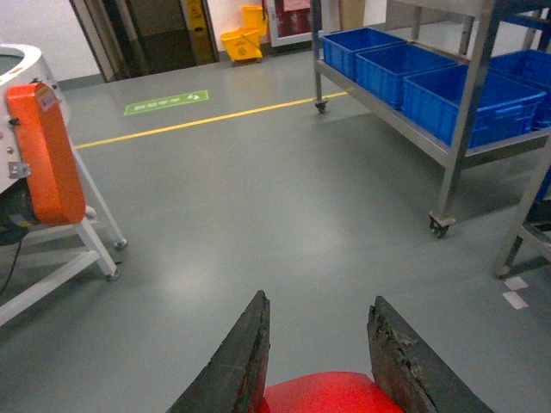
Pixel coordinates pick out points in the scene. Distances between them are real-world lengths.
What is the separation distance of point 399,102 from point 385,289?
86.8 cm

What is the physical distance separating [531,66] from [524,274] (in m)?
1.00

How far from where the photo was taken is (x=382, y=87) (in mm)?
1662

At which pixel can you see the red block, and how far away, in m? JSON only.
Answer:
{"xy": [323, 395], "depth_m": 0.090}

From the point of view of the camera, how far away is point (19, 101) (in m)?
0.99

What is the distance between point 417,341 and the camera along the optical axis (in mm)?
79

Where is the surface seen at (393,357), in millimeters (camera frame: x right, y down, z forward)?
(26, 32, 78)

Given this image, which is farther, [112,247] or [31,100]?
[112,247]

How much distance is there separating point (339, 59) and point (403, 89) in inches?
26.10

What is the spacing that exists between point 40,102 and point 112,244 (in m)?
0.82

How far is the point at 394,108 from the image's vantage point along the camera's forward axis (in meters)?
1.60

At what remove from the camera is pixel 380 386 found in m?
0.09

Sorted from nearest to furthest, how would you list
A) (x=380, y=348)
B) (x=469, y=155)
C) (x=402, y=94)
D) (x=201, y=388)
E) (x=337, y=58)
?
(x=201, y=388), (x=380, y=348), (x=469, y=155), (x=402, y=94), (x=337, y=58)

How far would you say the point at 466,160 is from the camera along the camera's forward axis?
1235 millimetres

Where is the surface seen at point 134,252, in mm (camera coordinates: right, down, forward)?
(-673, 175, 1607)

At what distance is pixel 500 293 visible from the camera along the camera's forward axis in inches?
48.23

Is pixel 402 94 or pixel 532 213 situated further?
pixel 402 94

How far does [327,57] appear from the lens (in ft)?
7.25
